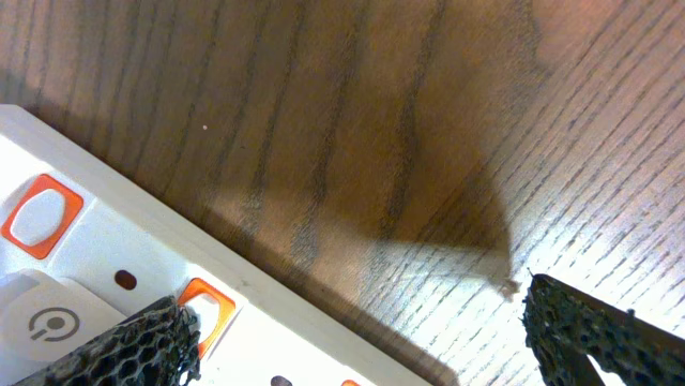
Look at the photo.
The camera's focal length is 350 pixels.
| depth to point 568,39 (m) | 0.085 |
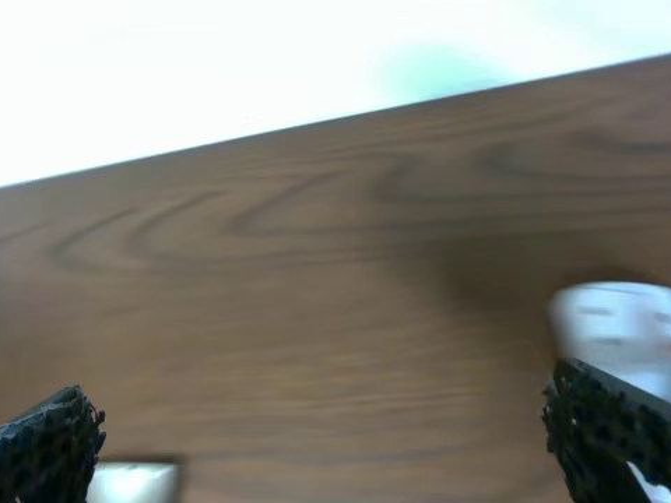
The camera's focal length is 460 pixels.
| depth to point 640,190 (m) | 0.347 |
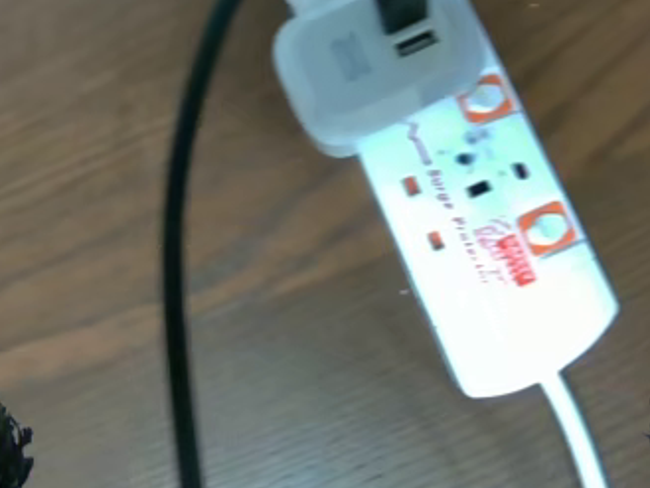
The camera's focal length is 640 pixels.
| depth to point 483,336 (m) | 0.230 |
